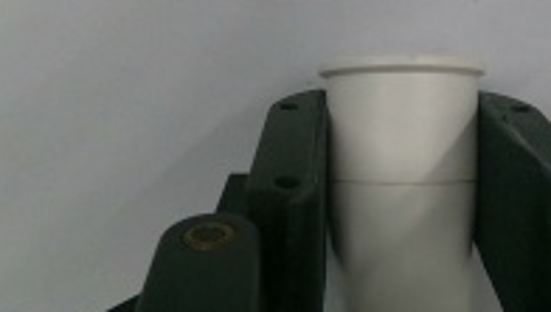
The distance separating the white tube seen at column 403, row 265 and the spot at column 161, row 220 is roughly 2.0 in.
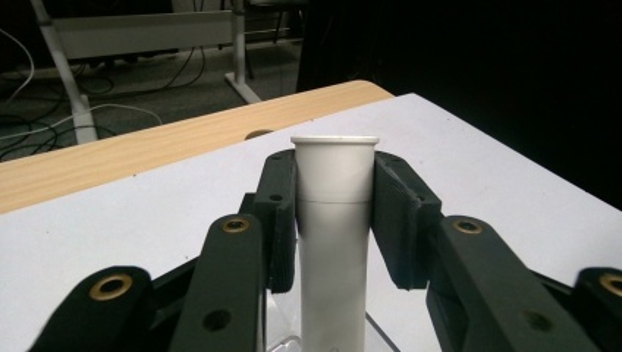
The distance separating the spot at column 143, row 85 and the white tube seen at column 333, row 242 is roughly 71.2 in.
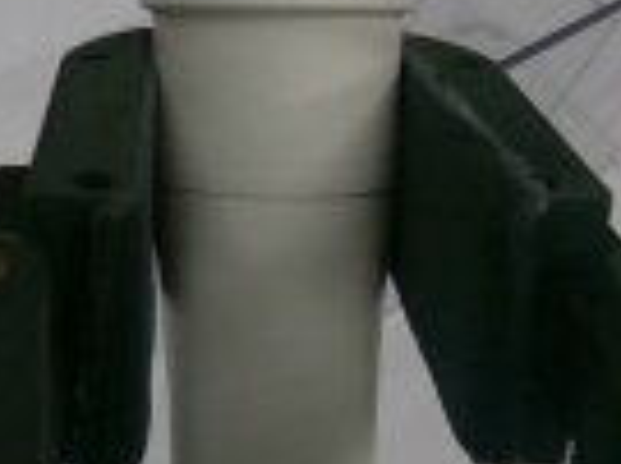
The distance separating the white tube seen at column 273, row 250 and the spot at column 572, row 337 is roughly 1.2 in.
